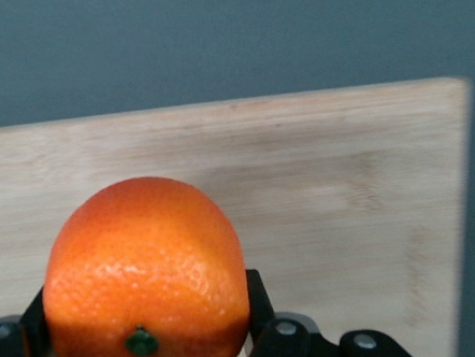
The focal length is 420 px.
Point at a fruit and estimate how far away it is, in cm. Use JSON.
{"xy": [147, 298], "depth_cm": 11.3}
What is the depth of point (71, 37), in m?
0.234
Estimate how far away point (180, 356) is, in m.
0.117
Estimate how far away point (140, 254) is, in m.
0.115
